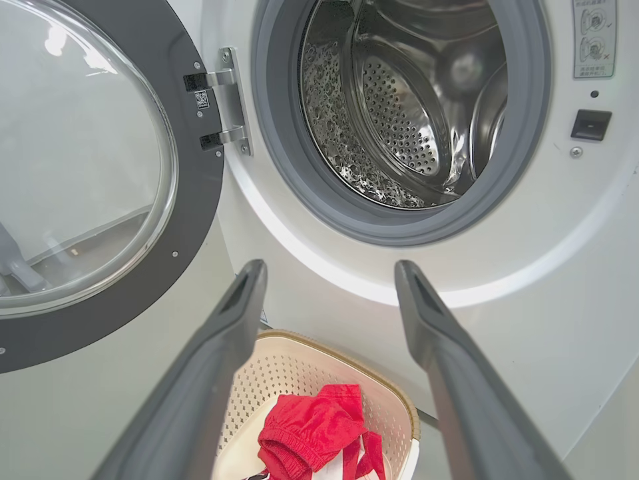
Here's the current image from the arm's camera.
Operator: When you look at this photo, can you tell me which of the two, the door hinge near (221, 100) or pixel (594, 108), is positioned farther away from the camera that took it?
Robot: the door hinge near (221, 100)
Operator: Which of these is closer to the viewer: pixel (504, 193) or pixel (357, 69)?
Robot: pixel (504, 193)
Operator: Straight-line distance, pixel (564, 251) to the door hinge near (221, 100)?
Robot: 403 mm
